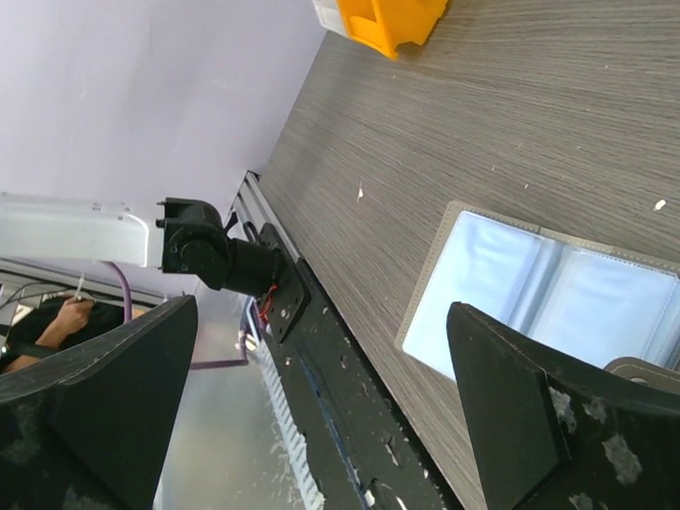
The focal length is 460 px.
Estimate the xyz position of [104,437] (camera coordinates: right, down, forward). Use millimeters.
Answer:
(-46, 36, 88)

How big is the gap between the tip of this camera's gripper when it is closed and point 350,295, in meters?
0.276

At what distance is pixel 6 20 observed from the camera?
595 millimetres

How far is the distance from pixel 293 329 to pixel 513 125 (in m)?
0.297

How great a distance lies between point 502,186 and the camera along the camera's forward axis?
1.011ft

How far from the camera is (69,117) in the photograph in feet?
2.205

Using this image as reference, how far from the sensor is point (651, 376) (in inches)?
6.60

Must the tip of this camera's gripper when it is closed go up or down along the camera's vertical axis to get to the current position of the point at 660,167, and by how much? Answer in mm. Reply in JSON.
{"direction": "up", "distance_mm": 60}

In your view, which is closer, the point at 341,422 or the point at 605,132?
the point at 605,132

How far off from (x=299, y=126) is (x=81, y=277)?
0.465 meters

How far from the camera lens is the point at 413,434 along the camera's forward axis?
313 millimetres

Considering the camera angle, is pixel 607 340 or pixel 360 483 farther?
pixel 360 483

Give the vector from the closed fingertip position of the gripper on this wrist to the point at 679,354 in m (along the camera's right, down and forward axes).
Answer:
(0.148, 0.024, 0.042)

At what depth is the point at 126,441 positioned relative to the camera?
0.098 meters

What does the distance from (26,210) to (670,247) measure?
1.591 ft

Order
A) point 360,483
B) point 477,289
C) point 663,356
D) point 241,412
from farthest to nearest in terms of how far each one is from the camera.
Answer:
point 241,412, point 360,483, point 477,289, point 663,356

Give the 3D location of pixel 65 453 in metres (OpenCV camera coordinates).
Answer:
(-0.046, 0.033, 0.075)

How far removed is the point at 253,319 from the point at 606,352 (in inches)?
17.76

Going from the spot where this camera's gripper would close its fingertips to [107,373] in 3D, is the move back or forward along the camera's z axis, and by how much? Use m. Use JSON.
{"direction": "back", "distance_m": 0.059}

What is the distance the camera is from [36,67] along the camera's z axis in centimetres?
63.1

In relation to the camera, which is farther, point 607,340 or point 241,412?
point 241,412

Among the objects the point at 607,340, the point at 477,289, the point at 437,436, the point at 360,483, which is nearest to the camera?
the point at 607,340

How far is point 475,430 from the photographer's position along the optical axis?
0.402 feet

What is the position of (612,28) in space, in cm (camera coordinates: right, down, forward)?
(15.9, -13.3, 27.1)

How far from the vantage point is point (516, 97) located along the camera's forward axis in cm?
32.0

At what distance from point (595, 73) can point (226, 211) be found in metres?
0.668

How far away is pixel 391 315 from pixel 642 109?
21.1 centimetres
